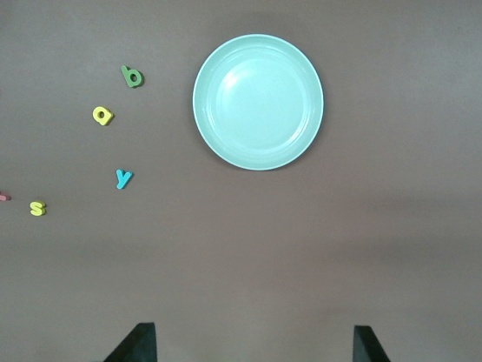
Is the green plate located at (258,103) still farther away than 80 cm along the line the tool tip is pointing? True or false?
False.

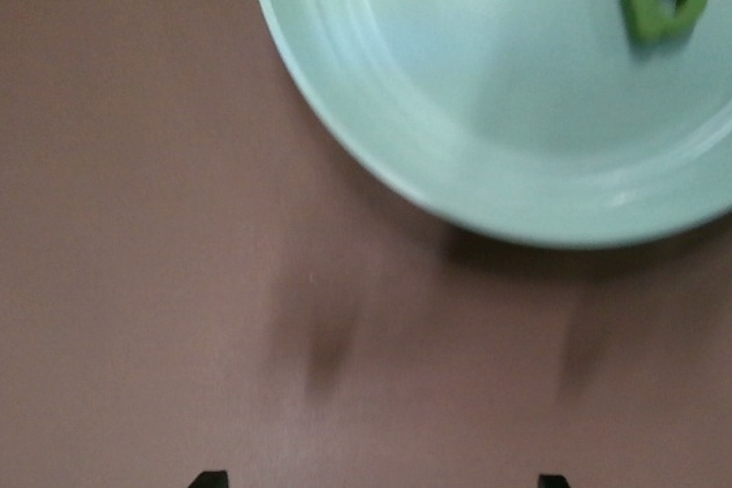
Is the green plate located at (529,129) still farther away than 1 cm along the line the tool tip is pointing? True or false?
True.

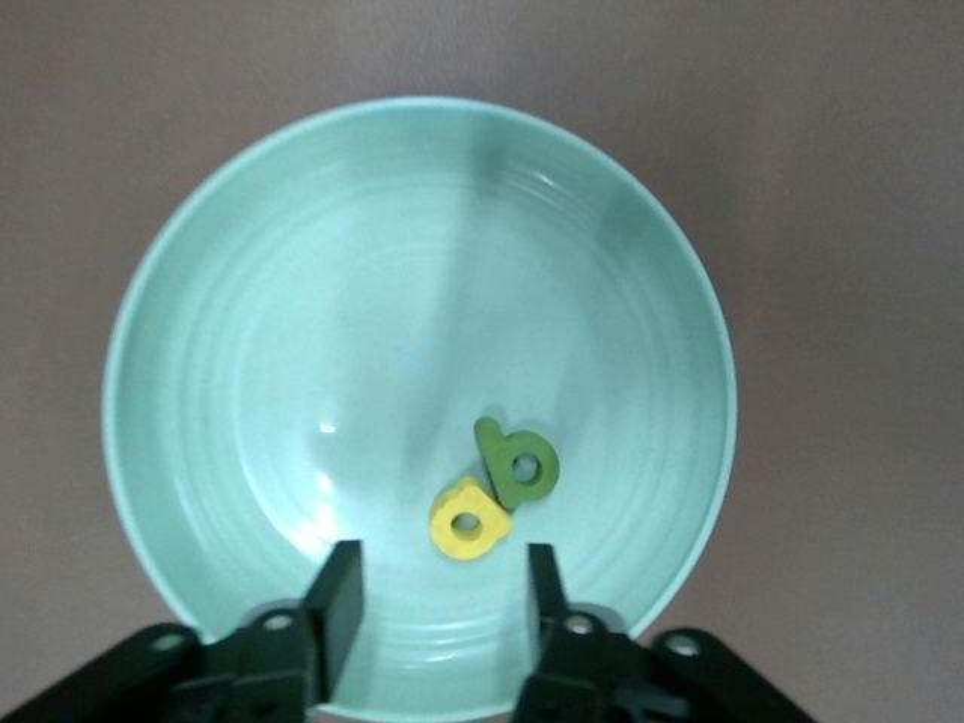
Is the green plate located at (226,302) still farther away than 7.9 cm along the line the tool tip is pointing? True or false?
False.

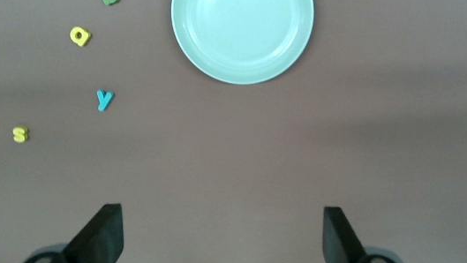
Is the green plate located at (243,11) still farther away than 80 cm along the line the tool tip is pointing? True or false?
False.

